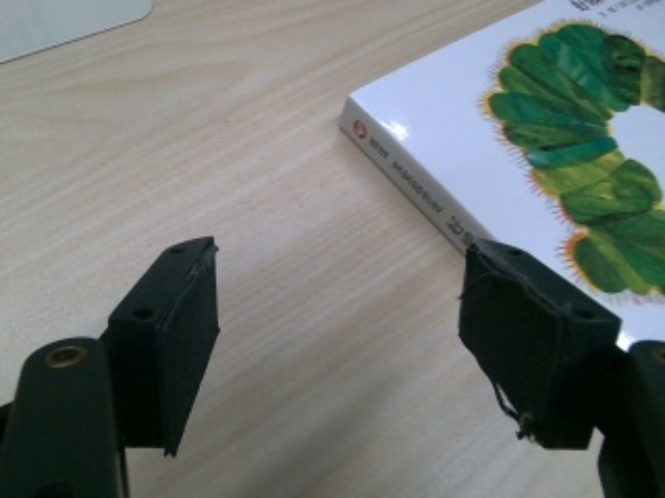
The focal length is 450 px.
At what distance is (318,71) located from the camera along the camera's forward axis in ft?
0.61

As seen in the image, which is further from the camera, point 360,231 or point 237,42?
point 237,42

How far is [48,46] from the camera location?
0.547 feet

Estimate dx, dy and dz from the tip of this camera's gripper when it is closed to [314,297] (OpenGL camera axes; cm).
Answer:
(-0.8, -0.8, -2.4)

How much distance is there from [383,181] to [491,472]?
9.7 centimetres

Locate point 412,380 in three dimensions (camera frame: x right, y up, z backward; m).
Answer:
(0.023, -0.038, -0.130)

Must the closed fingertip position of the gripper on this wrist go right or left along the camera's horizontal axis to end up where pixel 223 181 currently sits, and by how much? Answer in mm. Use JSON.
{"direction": "left", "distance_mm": 40}

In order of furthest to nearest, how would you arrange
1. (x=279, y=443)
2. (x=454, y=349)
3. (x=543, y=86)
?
1. (x=543, y=86)
2. (x=454, y=349)
3. (x=279, y=443)

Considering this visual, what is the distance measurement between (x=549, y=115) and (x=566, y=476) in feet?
0.41

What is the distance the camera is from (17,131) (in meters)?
0.14

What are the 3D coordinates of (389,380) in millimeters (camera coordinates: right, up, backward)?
(16, -37, -129)

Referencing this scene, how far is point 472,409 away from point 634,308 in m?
0.06

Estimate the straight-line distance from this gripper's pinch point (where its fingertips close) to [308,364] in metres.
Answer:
0.03

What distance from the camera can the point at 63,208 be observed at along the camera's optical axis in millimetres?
135

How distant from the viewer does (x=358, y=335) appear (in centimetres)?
13.3

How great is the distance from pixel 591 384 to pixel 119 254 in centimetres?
12.1

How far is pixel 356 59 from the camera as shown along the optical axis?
0.635 feet

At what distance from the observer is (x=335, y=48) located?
19.5 centimetres

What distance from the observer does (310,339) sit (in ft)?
0.43

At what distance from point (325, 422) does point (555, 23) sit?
0.646 ft

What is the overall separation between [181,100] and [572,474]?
172 millimetres

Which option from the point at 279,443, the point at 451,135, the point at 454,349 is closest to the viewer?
the point at 279,443

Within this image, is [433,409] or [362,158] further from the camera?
[362,158]

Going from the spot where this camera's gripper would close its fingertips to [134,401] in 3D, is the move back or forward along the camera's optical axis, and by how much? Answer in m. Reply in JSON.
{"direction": "back", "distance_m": 0.050}

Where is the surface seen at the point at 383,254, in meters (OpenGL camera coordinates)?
(0.016, -0.002, -0.149)

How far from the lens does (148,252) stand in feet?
0.44

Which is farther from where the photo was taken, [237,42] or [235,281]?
[237,42]
